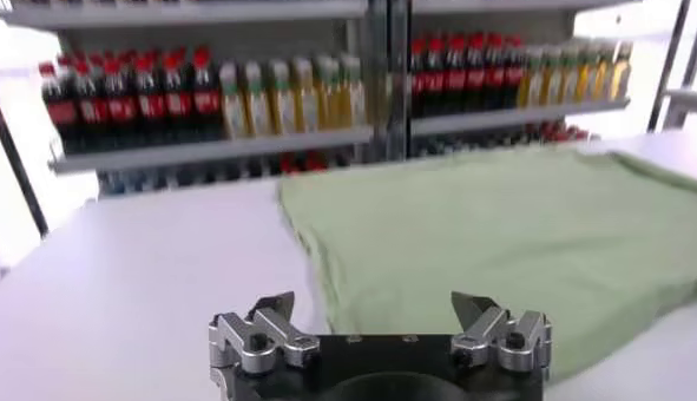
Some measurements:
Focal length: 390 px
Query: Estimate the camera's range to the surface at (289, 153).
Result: It's about 130.7 cm away.
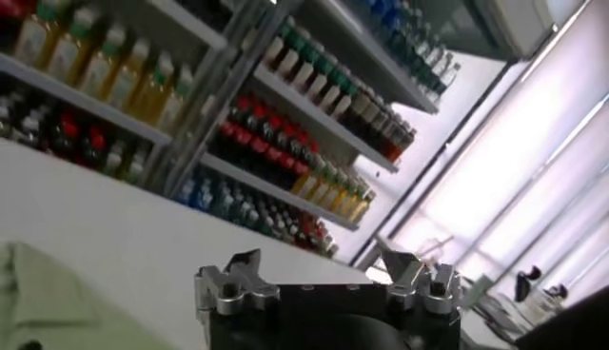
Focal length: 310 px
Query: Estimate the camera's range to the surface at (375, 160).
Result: It's about 147.7 cm away.
